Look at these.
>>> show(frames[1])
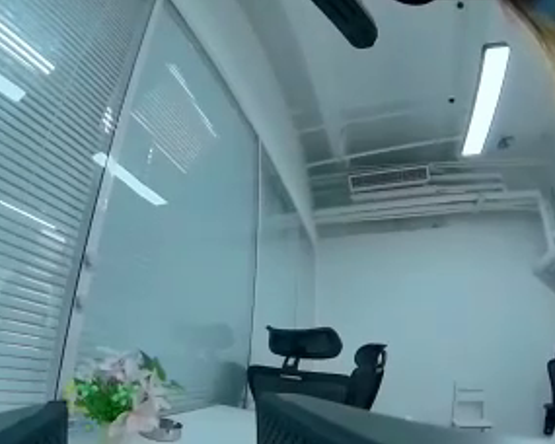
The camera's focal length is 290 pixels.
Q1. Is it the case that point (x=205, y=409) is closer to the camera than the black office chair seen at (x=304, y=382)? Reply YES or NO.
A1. YES

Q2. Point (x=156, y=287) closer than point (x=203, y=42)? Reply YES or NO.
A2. YES

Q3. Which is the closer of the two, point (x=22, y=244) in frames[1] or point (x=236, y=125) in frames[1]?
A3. point (x=22, y=244) in frames[1]

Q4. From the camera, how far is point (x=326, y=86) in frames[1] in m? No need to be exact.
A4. 2.80 m

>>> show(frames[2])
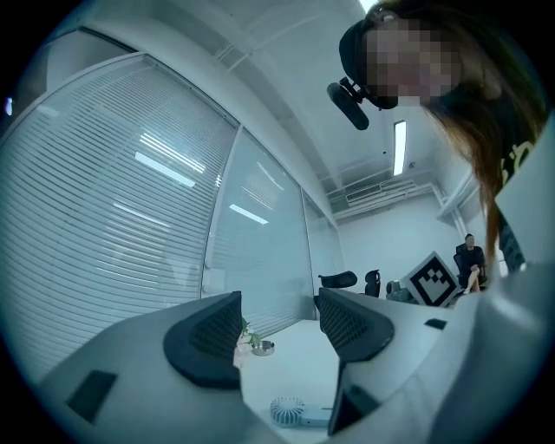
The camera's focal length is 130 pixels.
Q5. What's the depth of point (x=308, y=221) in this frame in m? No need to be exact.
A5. 1.64 m

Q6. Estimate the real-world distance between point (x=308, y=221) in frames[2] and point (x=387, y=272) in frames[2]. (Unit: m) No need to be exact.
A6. 2.62 m

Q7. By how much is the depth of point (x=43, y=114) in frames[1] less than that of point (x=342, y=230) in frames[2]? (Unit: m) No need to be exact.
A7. 2.96 m

